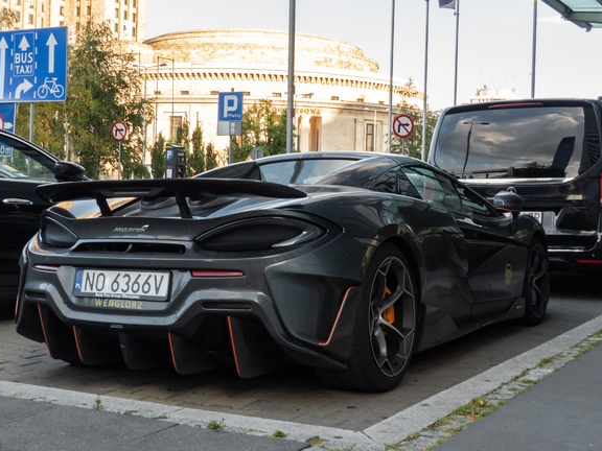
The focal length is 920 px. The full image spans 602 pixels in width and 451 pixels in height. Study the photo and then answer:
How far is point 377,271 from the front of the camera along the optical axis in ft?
15.0

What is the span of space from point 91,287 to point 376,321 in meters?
1.42

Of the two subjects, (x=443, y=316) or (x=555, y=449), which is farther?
(x=443, y=316)

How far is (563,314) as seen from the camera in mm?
8089

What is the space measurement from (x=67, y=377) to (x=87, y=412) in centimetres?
114

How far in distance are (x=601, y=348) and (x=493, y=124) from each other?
3.88m

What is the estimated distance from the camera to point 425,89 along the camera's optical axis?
53.6 metres

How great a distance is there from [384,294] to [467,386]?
62 cm

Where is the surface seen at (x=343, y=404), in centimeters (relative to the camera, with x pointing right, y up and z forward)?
(20, -87, 443)

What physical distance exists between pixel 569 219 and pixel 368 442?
6.03 m

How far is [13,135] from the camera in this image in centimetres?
761

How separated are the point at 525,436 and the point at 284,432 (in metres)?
0.95

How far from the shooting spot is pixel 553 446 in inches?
138

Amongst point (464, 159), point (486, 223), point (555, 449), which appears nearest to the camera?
point (555, 449)

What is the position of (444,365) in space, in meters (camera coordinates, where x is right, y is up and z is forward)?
(0.87, -0.85, 5.57)

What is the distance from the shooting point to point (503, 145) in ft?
30.4

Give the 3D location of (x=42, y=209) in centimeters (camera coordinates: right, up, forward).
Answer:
(-208, 13, 733)

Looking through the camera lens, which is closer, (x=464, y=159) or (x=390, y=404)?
(x=390, y=404)

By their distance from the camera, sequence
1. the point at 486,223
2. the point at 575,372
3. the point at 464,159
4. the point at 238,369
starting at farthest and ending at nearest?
the point at 464,159 > the point at 486,223 > the point at 575,372 > the point at 238,369

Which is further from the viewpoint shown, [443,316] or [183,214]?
[443,316]

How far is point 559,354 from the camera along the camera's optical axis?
18.2ft

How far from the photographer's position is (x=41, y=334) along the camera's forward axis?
486cm

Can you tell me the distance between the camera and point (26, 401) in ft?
13.9
